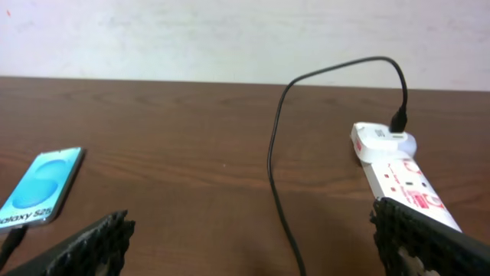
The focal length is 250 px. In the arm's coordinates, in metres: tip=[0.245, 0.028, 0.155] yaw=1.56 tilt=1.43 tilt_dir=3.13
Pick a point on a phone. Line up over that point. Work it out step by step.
Phone: pixel (31, 206)
Going straight down, the gripper lands: below the picture
Error right in the picture ≈ -0.263 m
Error up in the picture ≈ 0.145 m
Picture right, in the arm's axes = (cos(yaw), sin(yaw)) = (cos(1.56), sin(1.56)) = (0.011, 1.000)
Picture up, in the arm's axes = (-sin(yaw), cos(yaw)) = (-1.000, 0.011)
Move = error right * picture right + error up * picture up = -0.263 * (0.011, 1.000) + 0.145 * (-1.000, 0.011) = (-0.148, -0.261) m
Target = tip + move = (0.245, 0.028) + (-0.148, -0.261) = (0.097, -0.233) m
Length of the move = sqrt((-0.148)^2 + (-0.261)^2) = 0.300 m
Lined up before moving (within 0.02 m)? 0.300 >= 0.02, so no
